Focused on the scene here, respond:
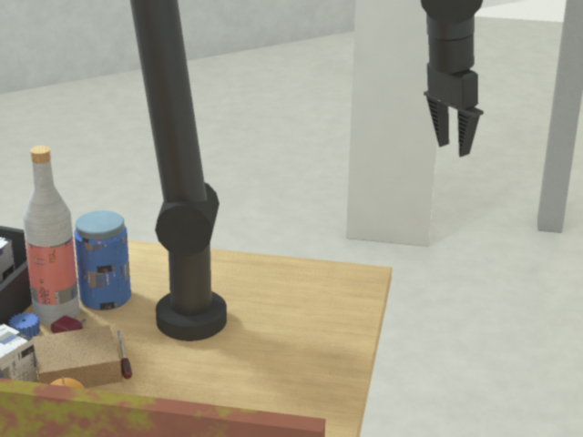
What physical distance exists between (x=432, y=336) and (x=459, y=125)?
1.61 m

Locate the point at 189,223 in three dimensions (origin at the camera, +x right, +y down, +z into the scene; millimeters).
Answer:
(-157, 8, 1670)

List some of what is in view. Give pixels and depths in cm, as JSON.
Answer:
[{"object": "bottle", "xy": [49, 245], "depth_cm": 173.0}, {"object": "plug", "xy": [66, 324], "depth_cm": 175.7}]

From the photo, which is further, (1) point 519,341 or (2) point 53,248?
(1) point 519,341

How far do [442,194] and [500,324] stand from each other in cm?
86.2

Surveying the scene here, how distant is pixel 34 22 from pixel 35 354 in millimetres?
3328

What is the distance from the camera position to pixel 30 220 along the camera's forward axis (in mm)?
1717

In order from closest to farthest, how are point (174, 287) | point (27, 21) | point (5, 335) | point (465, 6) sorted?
point (465, 6)
point (5, 335)
point (174, 287)
point (27, 21)

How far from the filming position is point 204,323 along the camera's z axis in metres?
1.75

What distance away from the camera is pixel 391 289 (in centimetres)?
335.2

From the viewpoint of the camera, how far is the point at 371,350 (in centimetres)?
174.7

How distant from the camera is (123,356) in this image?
1706 millimetres

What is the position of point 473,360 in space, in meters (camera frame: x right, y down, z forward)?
(0.505, 0.394, 3.025)

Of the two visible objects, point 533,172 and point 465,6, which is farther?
point 533,172

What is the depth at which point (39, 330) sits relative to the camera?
1782mm

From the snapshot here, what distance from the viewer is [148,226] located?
145.76 inches

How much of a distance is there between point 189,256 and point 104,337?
7.21 inches

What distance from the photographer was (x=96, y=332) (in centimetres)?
170.8
